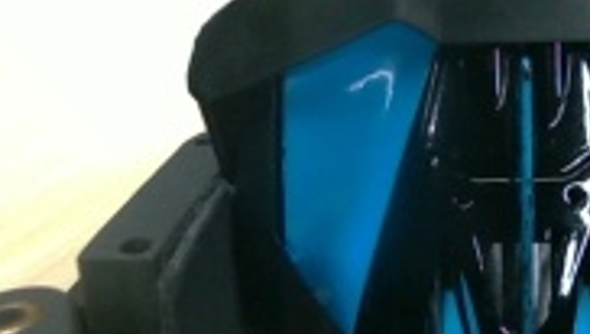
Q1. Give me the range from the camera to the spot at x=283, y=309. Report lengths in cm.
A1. around 7.9 cm

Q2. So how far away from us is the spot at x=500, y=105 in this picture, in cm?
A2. around 6.9 cm

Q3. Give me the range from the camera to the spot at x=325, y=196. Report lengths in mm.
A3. around 76 mm

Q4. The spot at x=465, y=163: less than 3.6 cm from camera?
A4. nope

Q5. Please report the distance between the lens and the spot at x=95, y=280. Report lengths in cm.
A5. around 6.9 cm

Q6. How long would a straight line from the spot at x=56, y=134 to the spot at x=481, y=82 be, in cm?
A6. around 24.9 cm

